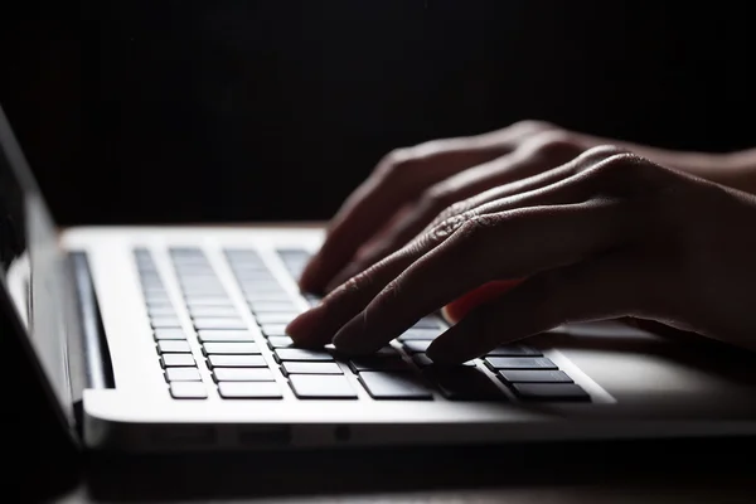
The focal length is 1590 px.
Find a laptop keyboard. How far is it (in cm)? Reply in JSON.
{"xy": [311, 364], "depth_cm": 40.3}
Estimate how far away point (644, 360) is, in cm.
43.0
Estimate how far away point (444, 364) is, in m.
0.408
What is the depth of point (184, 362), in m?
0.401
